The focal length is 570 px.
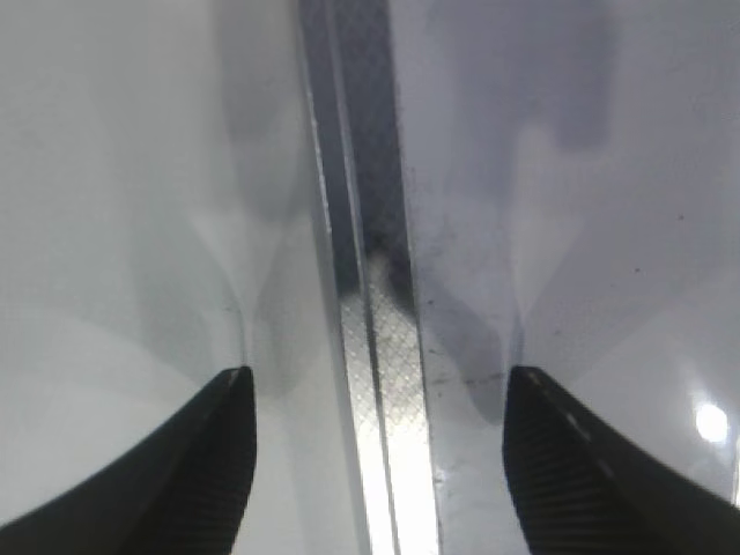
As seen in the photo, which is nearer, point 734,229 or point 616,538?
point 616,538

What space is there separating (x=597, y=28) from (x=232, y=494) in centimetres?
11.3

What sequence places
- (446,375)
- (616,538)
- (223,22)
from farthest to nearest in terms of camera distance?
1. (446,375)
2. (223,22)
3. (616,538)

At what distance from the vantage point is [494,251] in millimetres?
124

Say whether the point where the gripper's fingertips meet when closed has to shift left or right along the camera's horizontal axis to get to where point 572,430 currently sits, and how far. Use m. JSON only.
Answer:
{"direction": "right", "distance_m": 0.029}

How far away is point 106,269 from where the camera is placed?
0.119 meters

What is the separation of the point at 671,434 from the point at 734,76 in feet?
0.283

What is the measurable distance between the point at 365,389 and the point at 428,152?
0.180 feet

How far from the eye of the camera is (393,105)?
113mm

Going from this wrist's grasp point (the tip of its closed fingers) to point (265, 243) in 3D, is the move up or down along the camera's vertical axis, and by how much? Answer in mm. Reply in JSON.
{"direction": "up", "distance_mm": 35}

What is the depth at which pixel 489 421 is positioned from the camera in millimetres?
135

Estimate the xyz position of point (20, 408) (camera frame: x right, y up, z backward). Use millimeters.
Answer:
(-76, -32, -124)

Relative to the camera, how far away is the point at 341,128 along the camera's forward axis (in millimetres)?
113

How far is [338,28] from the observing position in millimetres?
108

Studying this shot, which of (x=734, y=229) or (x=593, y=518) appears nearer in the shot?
(x=593, y=518)

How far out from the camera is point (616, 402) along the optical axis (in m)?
0.140

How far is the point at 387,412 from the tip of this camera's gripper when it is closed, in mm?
11

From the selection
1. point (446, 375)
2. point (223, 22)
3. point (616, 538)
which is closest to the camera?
point (616, 538)

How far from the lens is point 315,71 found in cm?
11.2

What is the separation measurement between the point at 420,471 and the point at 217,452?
58 millimetres

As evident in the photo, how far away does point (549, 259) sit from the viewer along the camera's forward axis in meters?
0.127

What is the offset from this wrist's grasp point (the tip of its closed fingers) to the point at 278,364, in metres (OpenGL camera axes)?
(-0.023, 0.007, -0.010)

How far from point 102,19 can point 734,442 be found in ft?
0.579

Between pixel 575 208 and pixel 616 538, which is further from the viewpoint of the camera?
pixel 575 208

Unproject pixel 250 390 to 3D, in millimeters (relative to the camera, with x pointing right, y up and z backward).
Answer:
(-24, -26, -114)

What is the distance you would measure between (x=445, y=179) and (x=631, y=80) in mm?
43

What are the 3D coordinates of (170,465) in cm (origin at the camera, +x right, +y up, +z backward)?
(-2.8, -2.9, -8.1)
